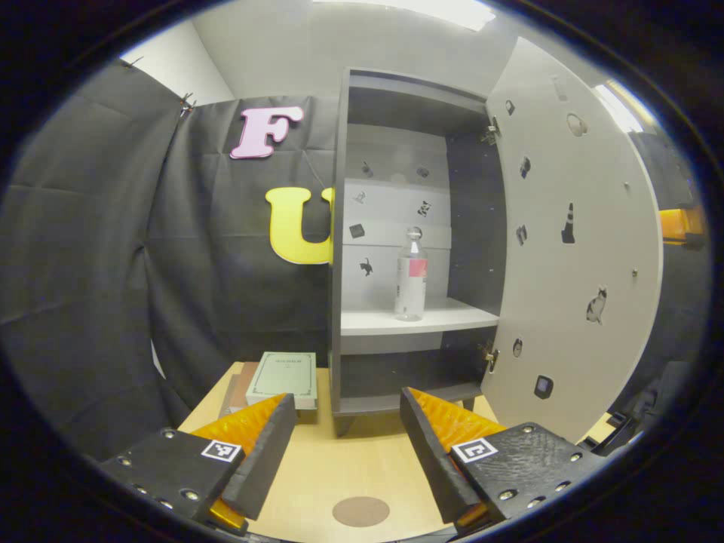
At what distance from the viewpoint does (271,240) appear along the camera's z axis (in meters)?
0.898

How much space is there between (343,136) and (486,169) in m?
0.387

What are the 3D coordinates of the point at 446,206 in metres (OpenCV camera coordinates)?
(0.283, -0.245, 0.740)

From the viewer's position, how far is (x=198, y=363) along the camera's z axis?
81.6cm

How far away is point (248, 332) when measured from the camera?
35.81 inches

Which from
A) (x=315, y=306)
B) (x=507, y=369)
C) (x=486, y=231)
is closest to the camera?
(x=507, y=369)

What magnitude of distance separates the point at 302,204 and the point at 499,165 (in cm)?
73.6

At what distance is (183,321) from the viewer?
0.799 metres

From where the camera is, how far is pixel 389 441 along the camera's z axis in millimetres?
492

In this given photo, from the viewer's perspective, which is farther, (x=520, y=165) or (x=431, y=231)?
(x=431, y=231)

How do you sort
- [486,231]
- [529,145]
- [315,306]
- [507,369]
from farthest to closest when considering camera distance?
[315,306] → [486,231] → [507,369] → [529,145]

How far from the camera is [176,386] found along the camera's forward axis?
2.543ft

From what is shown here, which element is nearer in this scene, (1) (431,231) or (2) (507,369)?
(2) (507,369)

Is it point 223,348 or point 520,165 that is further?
point 223,348

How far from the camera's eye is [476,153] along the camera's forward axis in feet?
1.799

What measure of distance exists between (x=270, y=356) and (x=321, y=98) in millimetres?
1450

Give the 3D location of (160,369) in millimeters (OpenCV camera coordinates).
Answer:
(-916, 509, 725)

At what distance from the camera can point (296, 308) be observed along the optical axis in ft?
3.072

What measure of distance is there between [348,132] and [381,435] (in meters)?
1.027

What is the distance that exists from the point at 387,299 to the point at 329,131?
934mm

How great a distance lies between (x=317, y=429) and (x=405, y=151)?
99.9 centimetres

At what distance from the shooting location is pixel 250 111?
0.871 metres

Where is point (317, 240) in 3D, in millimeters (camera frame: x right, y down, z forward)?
(-178, -141, 959)
